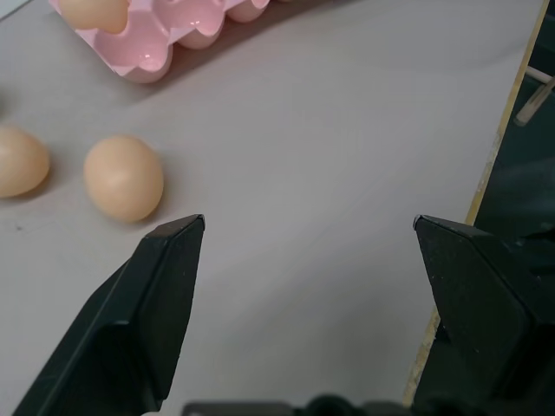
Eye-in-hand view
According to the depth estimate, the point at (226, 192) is 7.7 in from the camera.
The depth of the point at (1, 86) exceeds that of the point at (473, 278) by 6.6 in.
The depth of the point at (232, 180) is 7.8 in.
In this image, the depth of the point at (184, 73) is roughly 9.6 in.
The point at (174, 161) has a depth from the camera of 8.1 in.
